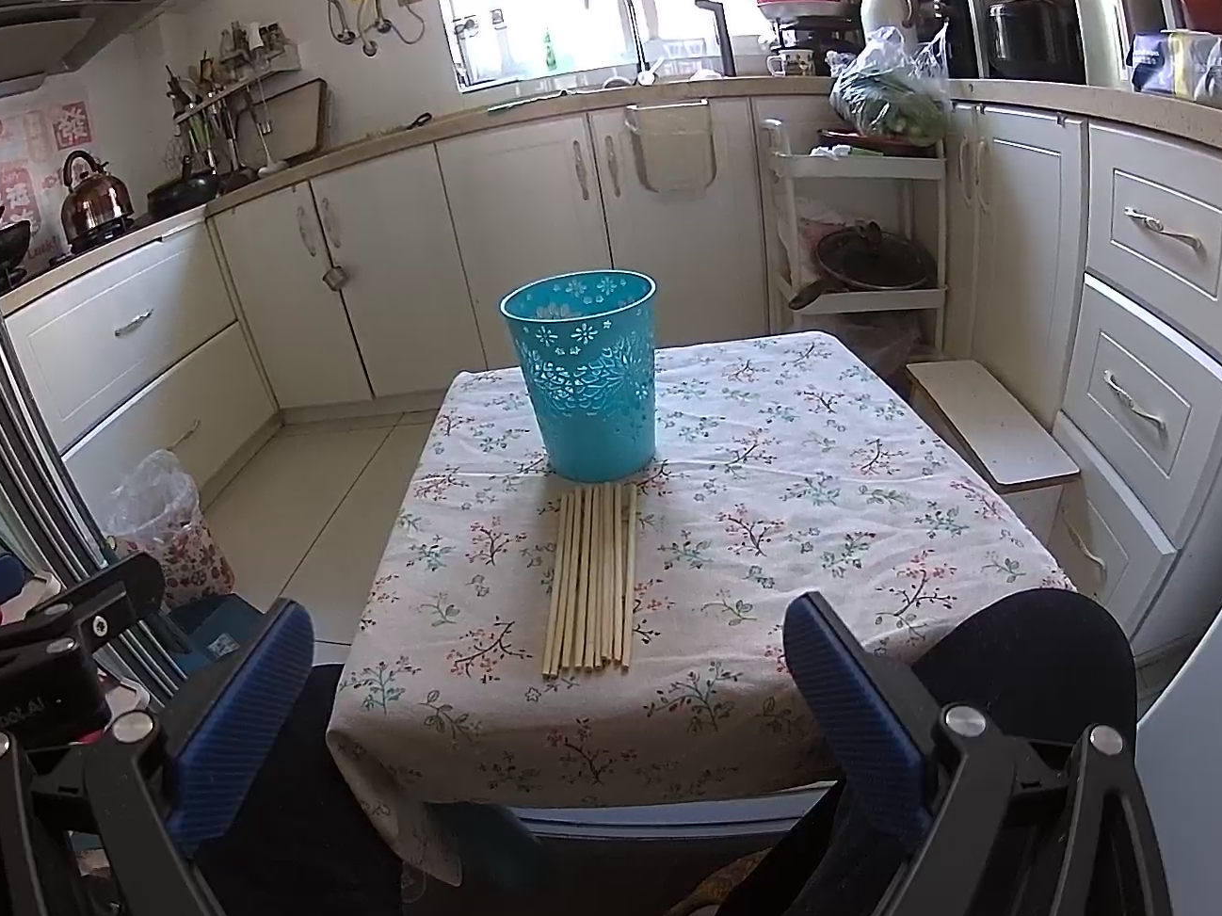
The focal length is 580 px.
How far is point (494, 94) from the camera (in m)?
1.621
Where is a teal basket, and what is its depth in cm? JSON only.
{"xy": [583, 331], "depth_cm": 43.0}
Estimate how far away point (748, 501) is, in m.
0.450
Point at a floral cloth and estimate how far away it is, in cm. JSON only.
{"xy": [792, 476], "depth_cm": 46.5}
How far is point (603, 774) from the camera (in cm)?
31.8
